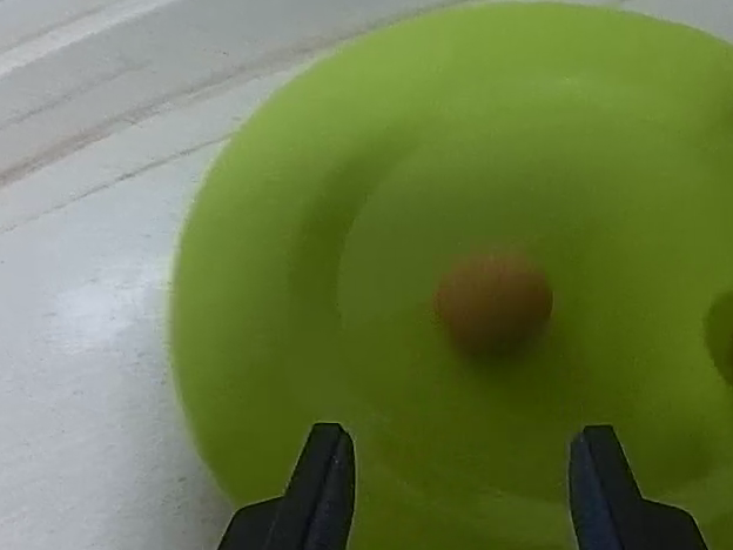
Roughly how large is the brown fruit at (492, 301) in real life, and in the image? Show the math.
Real size ≈ 2.8 cm
Endpoints: (445, 330), (543, 272)
Size in the image = √((543 - 445)² + (330 - 272)²) = 114 px
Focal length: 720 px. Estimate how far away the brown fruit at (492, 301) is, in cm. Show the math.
Distance from the camera = focal length · real size / size in the image = 720 · 2.8 / 114 = 17.7 cm
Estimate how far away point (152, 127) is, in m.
0.25
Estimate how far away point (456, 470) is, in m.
0.17
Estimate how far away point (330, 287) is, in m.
0.19
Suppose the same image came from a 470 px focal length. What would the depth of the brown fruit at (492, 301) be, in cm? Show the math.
Distance from the camera = focal length · real size / size in the image = 470 · 2.8 / 114 = 11.5 cm
